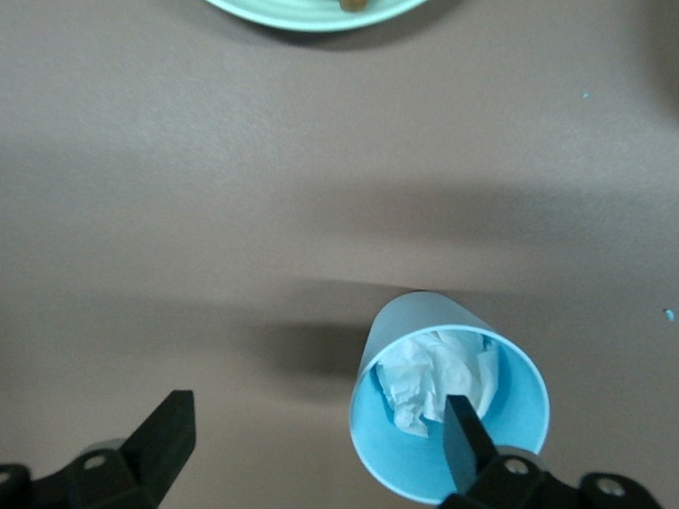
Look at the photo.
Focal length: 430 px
Operator: depth from camera for point [369, 361]
Use cm. Roughly is fine.
Robot: Looks like 17 cm.
Operator: Guess how far point [393, 310] is from the lens. Use cm. Roughly is fine.
Robot: Around 22 cm.
Operator: Quick one: point [119, 385] nearer the lens than point [480, 7]? True or false?
Robot: False
Operator: What's the z-distance of point [214, 480] from the camera? Use cm. Roughly is fine.
Robot: It's roughly 27 cm from the lens.
Operator: How far is point [369, 361] away from point [214, 480]? Use cm. Roughly is fine.
Robot: roughly 16 cm
Operator: How far from the camera would you say point [273, 137] is? Use cm. Roughly is fine.
Robot: Around 22 cm.
